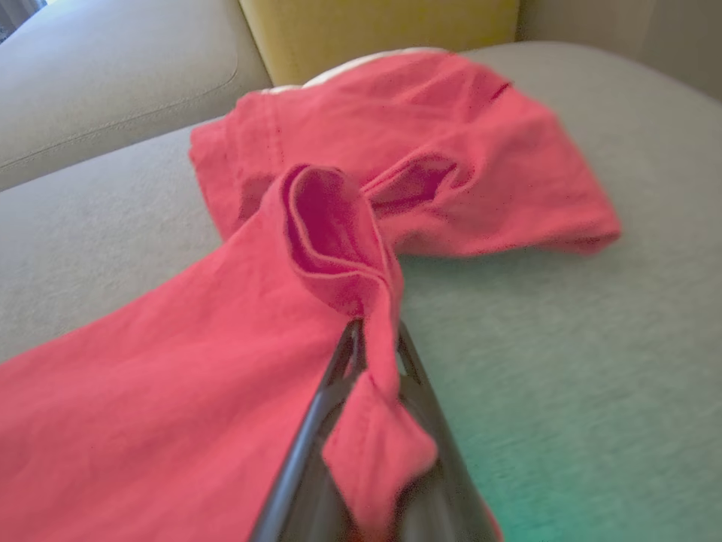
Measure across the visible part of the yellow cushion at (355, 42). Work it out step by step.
Physical size ≈ 30.5 cm
Edge pixels: (256, 42), (506, 42)
Size in the image = 506 - 256 = 250 px
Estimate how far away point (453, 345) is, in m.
0.137
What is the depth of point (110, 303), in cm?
16.9
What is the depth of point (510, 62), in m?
0.301
